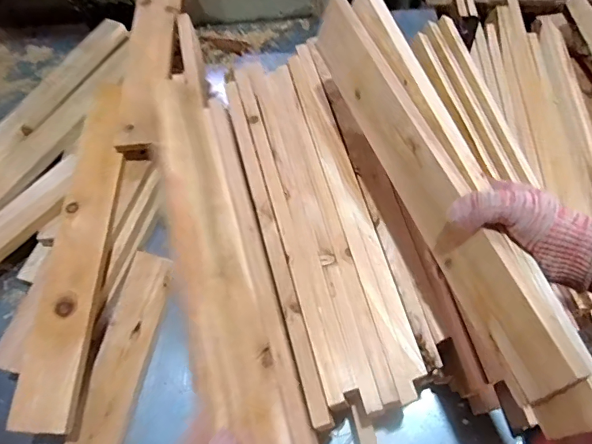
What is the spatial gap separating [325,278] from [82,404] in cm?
37.0

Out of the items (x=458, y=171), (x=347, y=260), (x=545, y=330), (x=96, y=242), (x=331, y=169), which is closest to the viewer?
(x=545, y=330)

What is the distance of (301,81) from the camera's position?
677 mm

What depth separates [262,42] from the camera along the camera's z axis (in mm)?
941

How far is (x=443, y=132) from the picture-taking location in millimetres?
429

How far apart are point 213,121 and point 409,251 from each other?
0.337 m

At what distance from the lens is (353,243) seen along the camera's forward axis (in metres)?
0.537

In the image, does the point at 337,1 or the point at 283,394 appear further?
the point at 337,1

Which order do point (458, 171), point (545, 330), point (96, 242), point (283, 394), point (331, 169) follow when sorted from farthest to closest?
point (96, 242) → point (331, 169) → point (283, 394) → point (458, 171) → point (545, 330)

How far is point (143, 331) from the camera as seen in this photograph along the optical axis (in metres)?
0.649

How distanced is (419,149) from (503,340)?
0.646 ft

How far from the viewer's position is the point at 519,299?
343 mm

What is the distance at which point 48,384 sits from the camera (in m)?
0.574

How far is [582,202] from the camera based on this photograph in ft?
2.262

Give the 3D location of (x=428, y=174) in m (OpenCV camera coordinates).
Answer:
(0.130, -0.046, 0.424)

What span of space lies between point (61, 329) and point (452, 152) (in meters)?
0.538

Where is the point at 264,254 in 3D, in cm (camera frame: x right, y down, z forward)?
(-3.7, 4.1, 54.2)

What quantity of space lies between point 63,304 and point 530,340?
0.575 meters

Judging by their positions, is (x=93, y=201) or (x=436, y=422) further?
(x=93, y=201)

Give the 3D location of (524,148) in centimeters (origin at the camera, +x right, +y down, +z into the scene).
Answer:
(39.5, -12.7, 73.3)

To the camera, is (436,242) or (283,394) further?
(283,394)

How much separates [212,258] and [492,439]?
425 mm

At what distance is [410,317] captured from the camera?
48.6 centimetres
